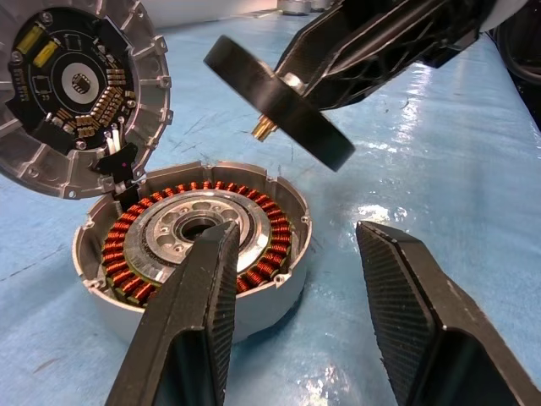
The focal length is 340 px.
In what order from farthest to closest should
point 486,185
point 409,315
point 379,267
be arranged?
1. point 486,185
2. point 379,267
3. point 409,315

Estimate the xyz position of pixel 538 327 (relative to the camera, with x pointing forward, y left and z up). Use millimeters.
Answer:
(135, -110, -50)

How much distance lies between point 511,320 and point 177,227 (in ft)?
0.476

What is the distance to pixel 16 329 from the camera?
0.129 metres

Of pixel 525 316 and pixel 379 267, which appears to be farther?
pixel 525 316

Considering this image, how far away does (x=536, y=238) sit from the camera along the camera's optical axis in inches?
7.07

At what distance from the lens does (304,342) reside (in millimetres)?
128

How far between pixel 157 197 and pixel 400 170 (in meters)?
0.167

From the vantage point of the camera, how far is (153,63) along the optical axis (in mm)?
158

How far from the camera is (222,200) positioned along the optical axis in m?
0.154

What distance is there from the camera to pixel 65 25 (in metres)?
0.120

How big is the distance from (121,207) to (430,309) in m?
0.134

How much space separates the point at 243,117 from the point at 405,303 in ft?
0.862

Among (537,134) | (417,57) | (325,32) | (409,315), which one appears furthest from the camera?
(537,134)

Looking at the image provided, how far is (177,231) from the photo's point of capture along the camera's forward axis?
0.454ft

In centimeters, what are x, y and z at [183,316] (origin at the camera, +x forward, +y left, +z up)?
(6.4, 1.7, -2.2)

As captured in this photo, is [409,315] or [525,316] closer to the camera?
[409,315]

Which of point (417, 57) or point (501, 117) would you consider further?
point (501, 117)

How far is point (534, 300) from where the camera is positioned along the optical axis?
0.479 ft

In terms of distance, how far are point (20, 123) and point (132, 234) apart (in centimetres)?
5.5

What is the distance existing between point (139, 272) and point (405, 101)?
32.9 cm

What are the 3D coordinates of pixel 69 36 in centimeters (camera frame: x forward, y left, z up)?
(12.3, 7.5, 6.3)

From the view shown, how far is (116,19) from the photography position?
0.449 ft
